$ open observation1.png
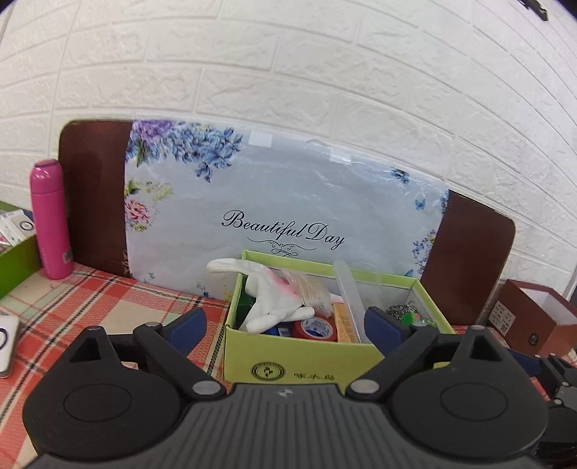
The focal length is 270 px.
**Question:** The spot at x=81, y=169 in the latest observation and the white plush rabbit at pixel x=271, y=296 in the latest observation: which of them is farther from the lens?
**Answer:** spot at x=81, y=169 in the latest observation

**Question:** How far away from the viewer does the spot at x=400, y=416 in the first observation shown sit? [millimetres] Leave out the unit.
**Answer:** 47

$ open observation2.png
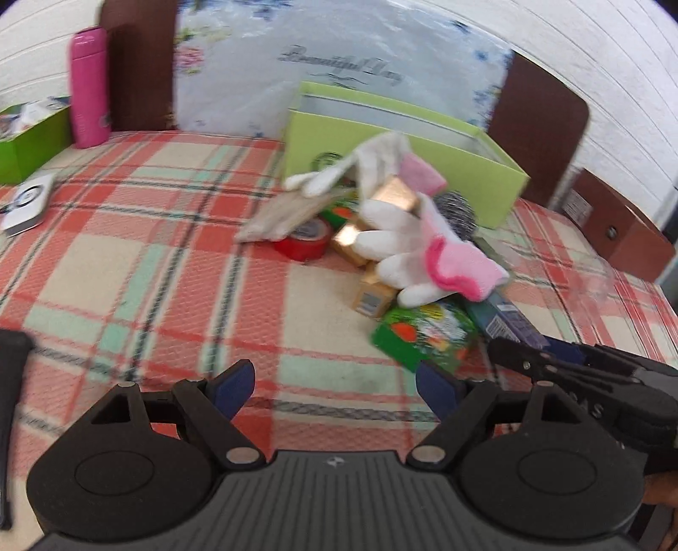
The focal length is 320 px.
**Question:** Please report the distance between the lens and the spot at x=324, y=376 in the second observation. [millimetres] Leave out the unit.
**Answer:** 190

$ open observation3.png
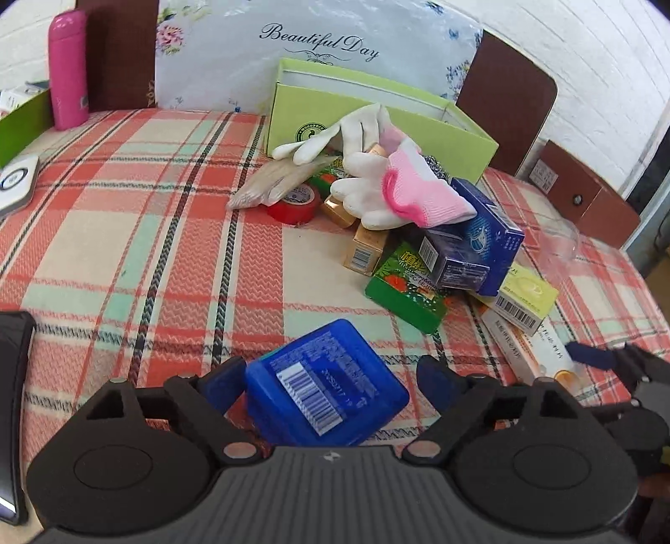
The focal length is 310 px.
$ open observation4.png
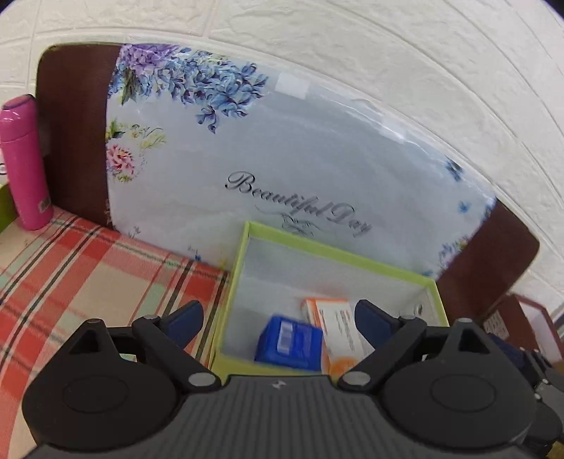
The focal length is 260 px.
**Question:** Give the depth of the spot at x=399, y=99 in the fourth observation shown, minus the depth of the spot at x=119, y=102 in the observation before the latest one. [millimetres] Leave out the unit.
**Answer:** -135

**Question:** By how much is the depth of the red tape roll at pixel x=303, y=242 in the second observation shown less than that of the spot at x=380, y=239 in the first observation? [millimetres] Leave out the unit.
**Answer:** 133

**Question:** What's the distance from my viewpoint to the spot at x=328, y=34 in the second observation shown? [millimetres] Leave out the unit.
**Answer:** 322

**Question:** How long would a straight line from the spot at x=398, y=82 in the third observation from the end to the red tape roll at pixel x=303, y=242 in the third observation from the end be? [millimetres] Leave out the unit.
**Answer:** 307

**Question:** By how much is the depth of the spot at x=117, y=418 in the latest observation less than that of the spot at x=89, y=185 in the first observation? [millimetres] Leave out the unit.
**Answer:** 301

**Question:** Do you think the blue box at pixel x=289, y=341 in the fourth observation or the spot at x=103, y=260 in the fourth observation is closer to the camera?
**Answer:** blue box at pixel x=289, y=341 in the fourth observation

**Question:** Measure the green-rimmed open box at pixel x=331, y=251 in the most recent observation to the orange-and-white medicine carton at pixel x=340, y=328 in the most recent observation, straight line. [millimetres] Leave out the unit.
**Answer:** 98

